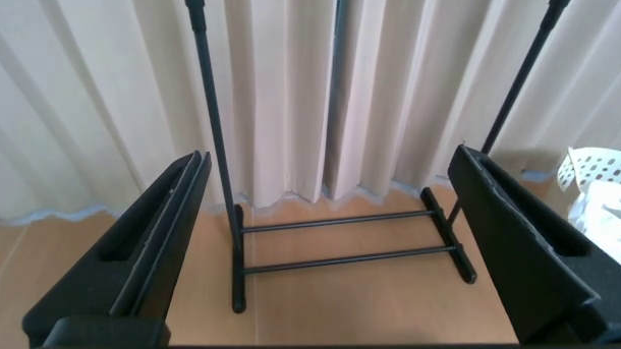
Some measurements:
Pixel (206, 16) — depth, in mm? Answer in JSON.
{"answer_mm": 816}
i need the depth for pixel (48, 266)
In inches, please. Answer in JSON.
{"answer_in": 43.5}
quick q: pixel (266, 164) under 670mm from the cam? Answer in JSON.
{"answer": false}
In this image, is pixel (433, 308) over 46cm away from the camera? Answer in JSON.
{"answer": true}
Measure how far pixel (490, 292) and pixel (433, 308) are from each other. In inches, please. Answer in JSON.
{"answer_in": 8.1}
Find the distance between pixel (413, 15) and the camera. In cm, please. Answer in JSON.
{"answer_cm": 86.5}
